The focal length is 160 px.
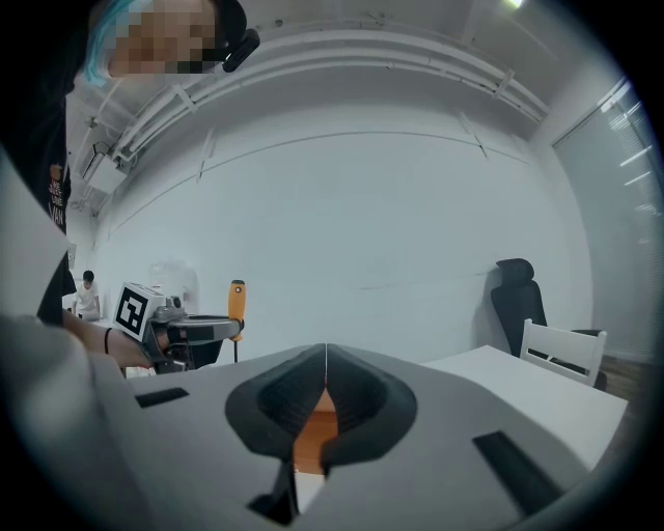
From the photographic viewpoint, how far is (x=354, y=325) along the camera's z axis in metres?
0.78

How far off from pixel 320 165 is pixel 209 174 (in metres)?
0.96

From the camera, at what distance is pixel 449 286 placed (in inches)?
30.03

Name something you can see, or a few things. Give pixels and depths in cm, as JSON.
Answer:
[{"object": "screwdriver", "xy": [238, 302], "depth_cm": 21.2}]

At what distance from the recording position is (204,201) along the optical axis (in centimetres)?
97.2

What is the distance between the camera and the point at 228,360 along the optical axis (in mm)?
817

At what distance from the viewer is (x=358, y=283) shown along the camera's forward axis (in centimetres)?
80.5

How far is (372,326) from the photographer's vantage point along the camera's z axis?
772 millimetres

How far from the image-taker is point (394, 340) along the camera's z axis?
75.2 centimetres

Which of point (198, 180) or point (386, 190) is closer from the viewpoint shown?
point (386, 190)

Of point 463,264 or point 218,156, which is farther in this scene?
point 218,156

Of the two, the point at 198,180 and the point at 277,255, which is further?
the point at 198,180

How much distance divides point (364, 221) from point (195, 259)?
118.0 cm

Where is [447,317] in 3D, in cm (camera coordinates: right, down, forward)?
(65.4, 29.8, 74.2)

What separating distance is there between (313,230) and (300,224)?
0.295 ft

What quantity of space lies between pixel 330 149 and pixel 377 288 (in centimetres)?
95.6

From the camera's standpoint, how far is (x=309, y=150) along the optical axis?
0.94 metres

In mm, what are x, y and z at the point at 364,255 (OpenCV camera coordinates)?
(176, -51, 821)
